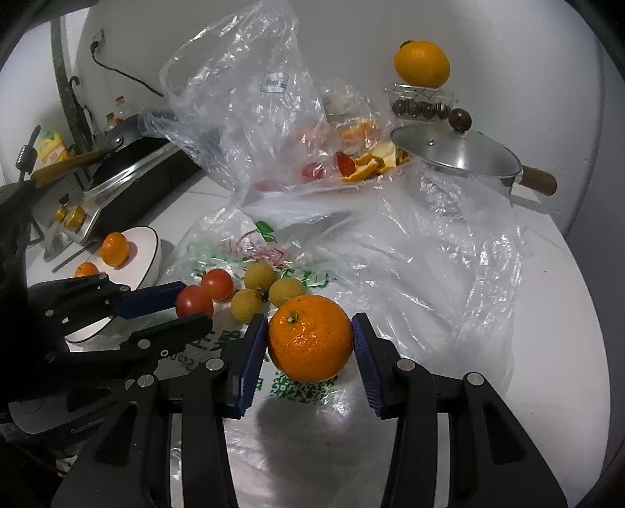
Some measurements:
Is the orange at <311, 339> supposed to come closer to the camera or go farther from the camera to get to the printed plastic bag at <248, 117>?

farther

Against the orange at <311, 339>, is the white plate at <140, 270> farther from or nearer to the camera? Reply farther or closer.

farther

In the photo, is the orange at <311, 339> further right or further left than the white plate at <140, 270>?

right

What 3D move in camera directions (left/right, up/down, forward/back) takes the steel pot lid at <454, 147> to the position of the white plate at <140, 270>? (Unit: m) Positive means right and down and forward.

-0.36, 0.13, 0.03

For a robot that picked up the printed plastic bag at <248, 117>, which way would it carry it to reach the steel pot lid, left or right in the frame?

right

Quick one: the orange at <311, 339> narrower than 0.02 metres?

No.

